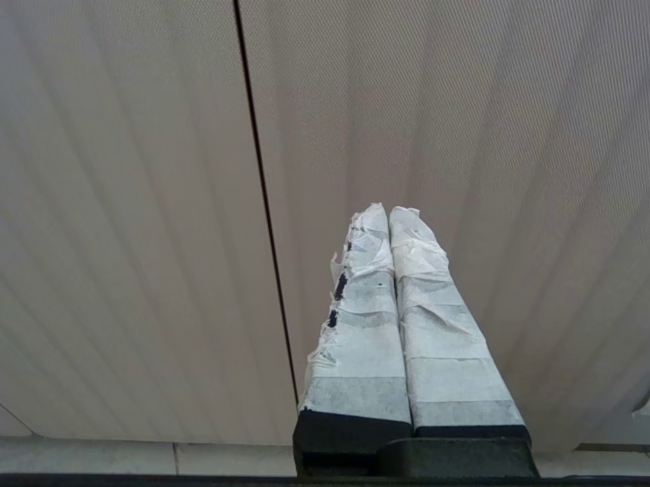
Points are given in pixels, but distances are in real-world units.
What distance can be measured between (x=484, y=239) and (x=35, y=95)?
314 millimetres

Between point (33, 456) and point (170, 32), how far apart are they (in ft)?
2.395

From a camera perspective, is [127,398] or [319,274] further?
[127,398]

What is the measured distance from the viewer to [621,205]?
1.014ft

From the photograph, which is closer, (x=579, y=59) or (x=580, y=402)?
(x=579, y=59)

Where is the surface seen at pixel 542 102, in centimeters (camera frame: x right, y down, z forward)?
(13.1, -8.5, 25.9)

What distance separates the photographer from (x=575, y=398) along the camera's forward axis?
52.0 cm

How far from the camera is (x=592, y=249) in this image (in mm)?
341

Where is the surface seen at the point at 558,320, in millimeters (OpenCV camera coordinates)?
(224, 74, 409)

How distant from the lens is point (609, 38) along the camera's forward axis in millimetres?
231

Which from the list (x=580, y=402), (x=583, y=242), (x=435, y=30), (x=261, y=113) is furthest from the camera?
(x=580, y=402)

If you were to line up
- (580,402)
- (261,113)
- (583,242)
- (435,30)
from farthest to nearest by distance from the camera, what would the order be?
(580,402)
(583,242)
(261,113)
(435,30)

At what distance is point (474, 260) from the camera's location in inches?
14.06

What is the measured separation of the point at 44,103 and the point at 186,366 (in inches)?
11.98

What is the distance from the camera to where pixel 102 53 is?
0.250 meters

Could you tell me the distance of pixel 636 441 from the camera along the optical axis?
2.158 ft

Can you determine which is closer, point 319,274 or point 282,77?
point 282,77

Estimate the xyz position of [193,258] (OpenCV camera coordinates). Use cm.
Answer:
(-10.5, 1.2, 36.3)

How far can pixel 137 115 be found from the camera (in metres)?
0.275

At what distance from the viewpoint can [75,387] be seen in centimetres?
52.9

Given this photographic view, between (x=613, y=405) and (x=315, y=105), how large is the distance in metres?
0.544

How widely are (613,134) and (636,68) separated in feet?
0.141

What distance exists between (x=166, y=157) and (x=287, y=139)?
8.1 centimetres
